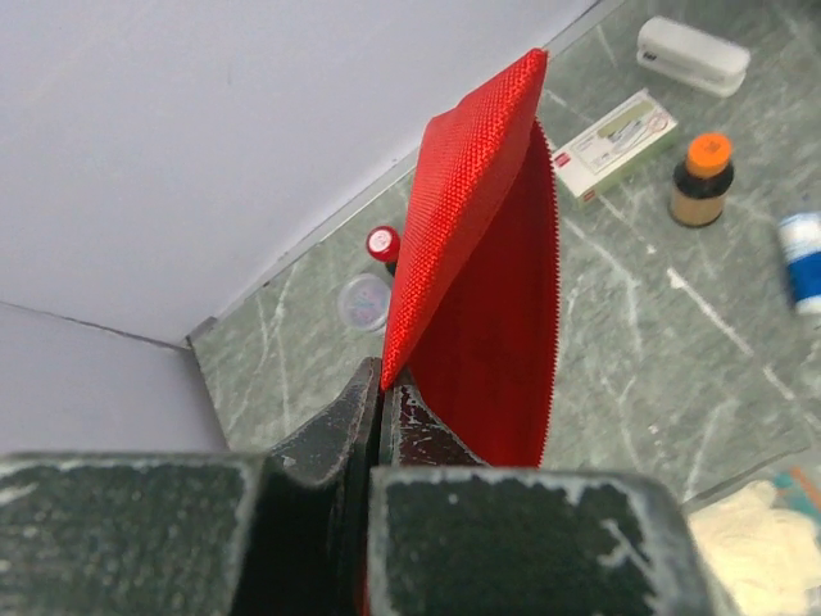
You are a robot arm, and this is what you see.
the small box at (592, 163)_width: 0.057 m.
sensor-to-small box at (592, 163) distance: 0.479 m.
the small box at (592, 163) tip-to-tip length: 0.111 m.
